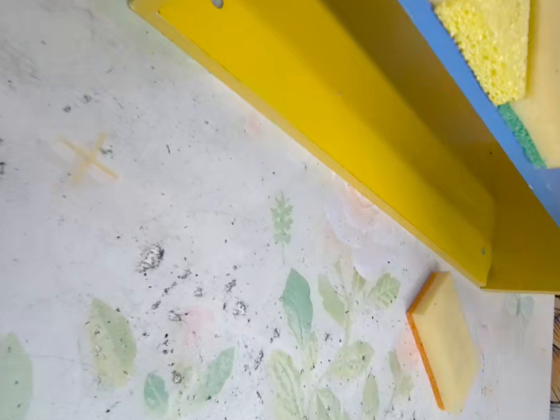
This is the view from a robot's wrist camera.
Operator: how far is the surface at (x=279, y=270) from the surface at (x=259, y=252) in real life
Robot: Approximately 22 millimetres.
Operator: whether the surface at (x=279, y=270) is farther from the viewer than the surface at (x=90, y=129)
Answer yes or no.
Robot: Yes
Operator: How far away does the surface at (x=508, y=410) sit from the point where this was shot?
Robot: It's about 595 millimetres away.
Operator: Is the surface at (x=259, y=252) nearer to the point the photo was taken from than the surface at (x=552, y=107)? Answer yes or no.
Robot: No
